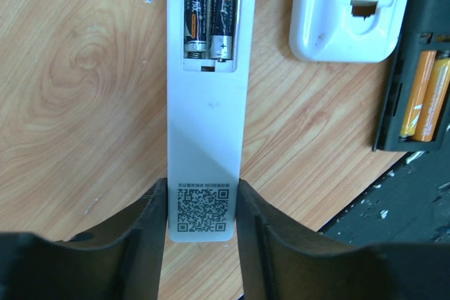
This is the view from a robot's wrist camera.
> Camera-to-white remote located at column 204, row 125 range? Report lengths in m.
0.121
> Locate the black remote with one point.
column 389, row 94
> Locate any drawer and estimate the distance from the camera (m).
not in this picture
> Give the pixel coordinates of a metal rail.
not in the image
